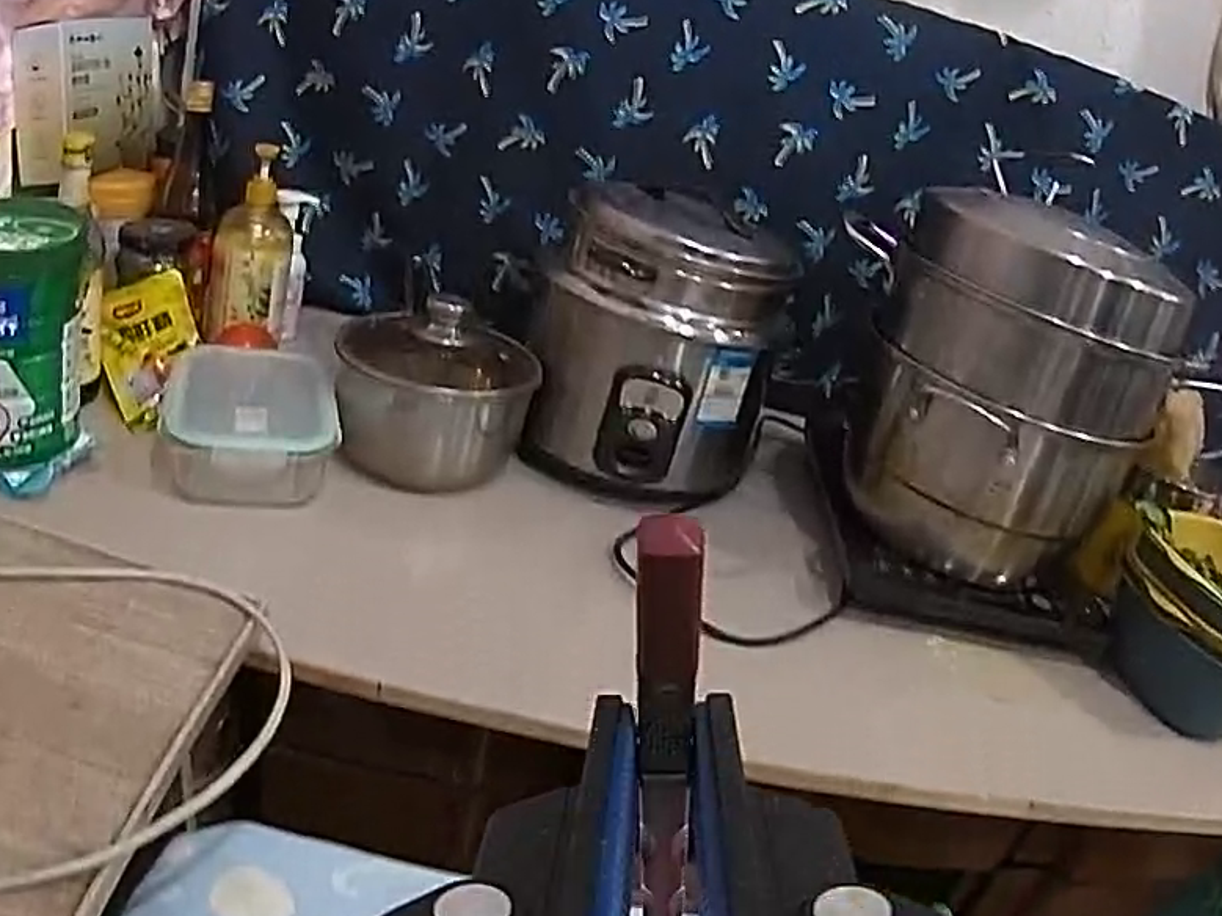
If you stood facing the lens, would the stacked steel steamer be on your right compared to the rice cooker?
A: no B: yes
A: no
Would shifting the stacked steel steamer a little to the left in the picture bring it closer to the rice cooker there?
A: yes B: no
A: yes
